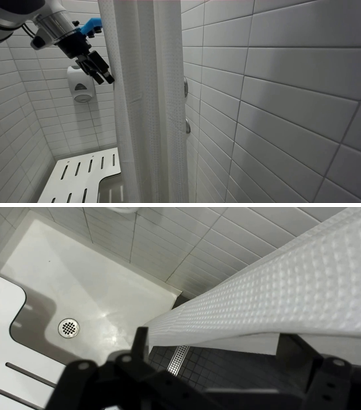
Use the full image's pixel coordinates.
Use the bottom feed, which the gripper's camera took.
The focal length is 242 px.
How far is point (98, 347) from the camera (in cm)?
152.9
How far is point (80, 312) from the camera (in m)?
1.539
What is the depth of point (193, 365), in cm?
154.4
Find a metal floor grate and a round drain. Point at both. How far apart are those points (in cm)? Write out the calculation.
Metal floor grate: at (178, 360), depth: about 153.1 cm
Round drain: at (68, 327), depth: about 151.2 cm
Gap across the image: about 71.6 cm
Depth gap = 153.1 - 151.2 = 1.9 cm
Distance = sqrt(gap across the image^2 + depth gap^2) = sqrt(71.6^2 + 1.9^2) = 71.6 cm
